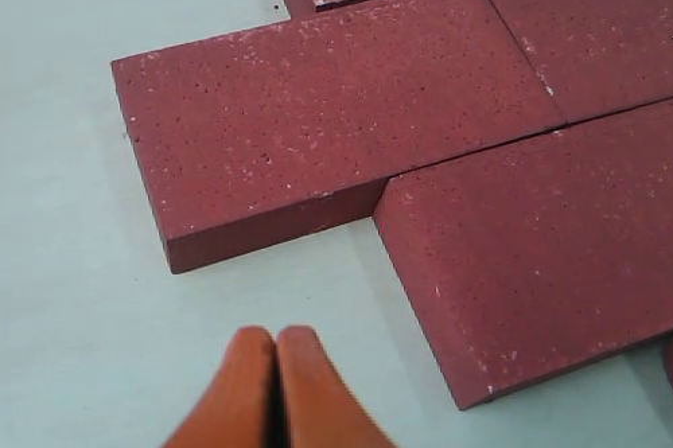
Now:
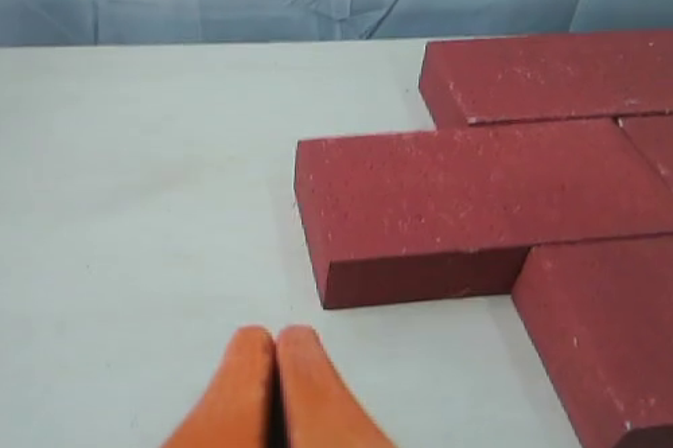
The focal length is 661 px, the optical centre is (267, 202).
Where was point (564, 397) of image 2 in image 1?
[429, 334]
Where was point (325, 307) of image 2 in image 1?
[174, 271]
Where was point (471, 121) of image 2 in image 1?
[319, 4]
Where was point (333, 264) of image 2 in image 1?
[171, 240]
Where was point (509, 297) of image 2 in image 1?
[371, 221]
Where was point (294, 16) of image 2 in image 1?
out of view
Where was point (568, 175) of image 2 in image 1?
[428, 69]
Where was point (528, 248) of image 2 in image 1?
[386, 179]
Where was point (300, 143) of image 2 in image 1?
[115, 65]
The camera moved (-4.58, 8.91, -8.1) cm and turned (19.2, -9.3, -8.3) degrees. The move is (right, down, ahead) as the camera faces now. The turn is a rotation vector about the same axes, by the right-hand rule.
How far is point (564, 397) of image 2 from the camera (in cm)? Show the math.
Match in image 1: (429, 334)
Lens distortion: small
Corrected for the turn = (429, 334) rotated by (-19.2, 9.3, 8.3) degrees = (540, 645)
Parallax in y = 645 − 397 = 248 px
Pixels from centre = 645 − 202 = 443 px
Depth = (focal length × move down − pixels from centre × move ahead) ÷ parallax = (661 × 8.91 − 443 × (-8.1)) ÷ 248 = (5889.51 − (-3588.3)) ÷ 248 = 9477.81 ÷ 248 = 38.2 cm
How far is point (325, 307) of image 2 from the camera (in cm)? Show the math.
Match in image 1: (174, 271)
Lens distortion: small
Corrected for the turn = (174, 271) rotated by (-19.2, 9.3, 8.3) degrees = (252, 502)
Parallax in y = 502 − 307 = 195 px
Pixels from centre = 502 − 202 = 300 px
Depth = (focal length × move down − pixels from centre × move ahead) ÷ parallax = (661 × 8.91 − 300 × (-8.1)) ÷ 195 = (5889.51 − (-2430)) ÷ 195 = 8319.51 ÷ 195 = 42.7 cm
